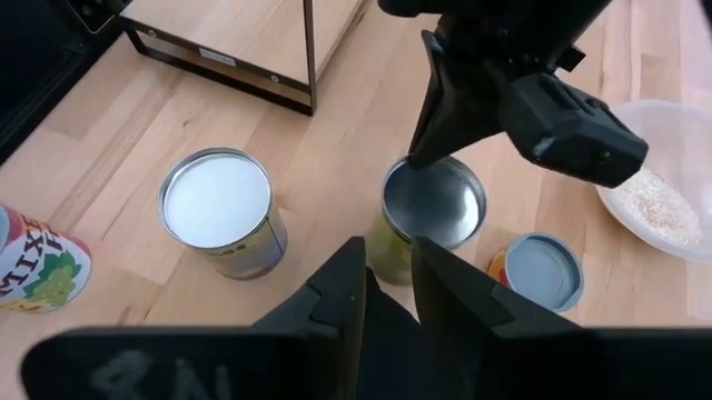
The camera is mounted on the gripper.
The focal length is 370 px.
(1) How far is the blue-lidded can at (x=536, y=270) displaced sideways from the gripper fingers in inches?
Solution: 5.3 inches to the right
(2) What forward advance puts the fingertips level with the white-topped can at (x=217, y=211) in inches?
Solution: 4.3 inches
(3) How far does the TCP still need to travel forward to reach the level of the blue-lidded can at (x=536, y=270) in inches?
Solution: 6.2 inches
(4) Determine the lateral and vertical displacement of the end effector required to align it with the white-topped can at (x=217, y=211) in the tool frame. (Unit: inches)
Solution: 3.7 inches to the left, then 1.1 inches down
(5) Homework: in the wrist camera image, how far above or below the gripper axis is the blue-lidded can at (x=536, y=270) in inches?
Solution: 3.9 inches down
